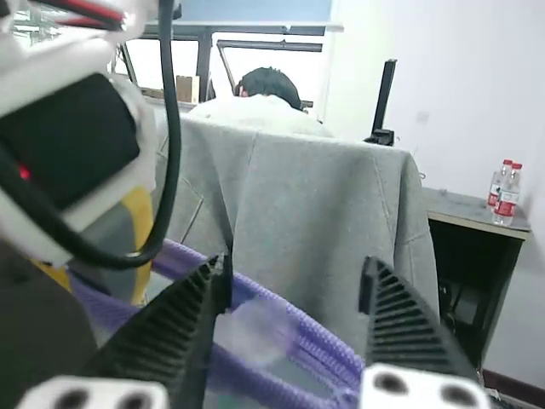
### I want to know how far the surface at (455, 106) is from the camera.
Approx. 168.4cm

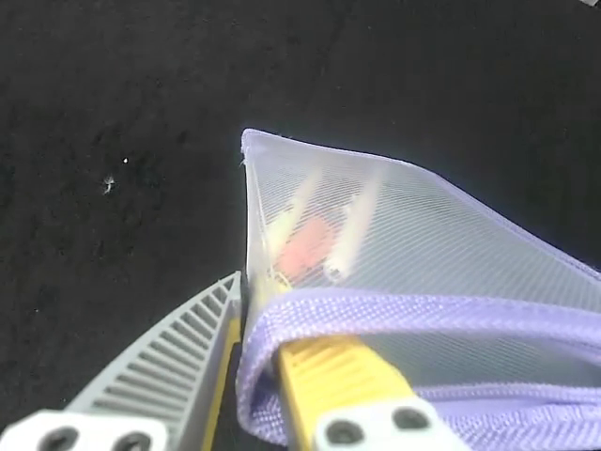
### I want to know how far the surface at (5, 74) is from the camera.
Approx. 30.4cm

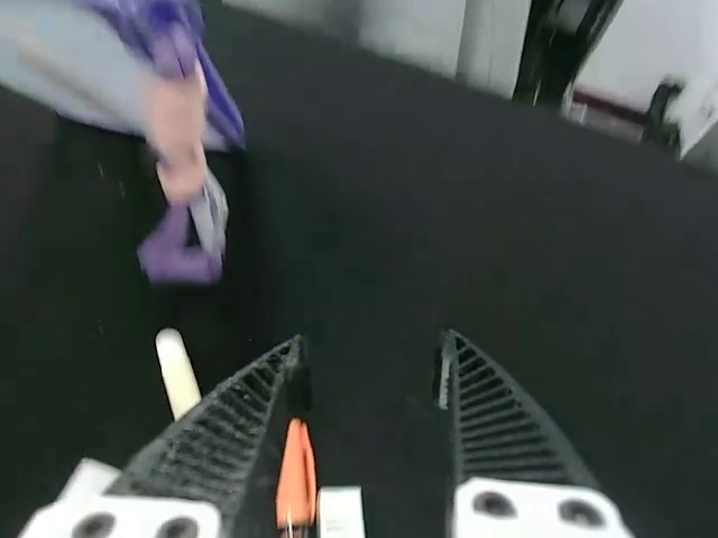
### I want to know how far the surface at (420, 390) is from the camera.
Approx. 23.2cm

